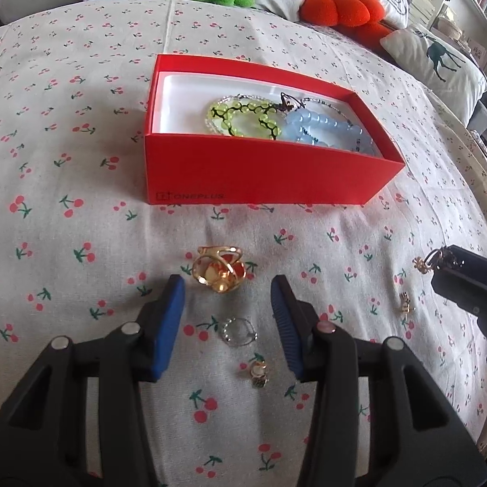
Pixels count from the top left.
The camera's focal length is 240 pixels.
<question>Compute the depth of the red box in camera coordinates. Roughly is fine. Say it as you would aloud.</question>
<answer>One hundred twenty-two millimetres.</answer>
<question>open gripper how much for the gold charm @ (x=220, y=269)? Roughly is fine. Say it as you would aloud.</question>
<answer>Twenty-eight millimetres.</answer>
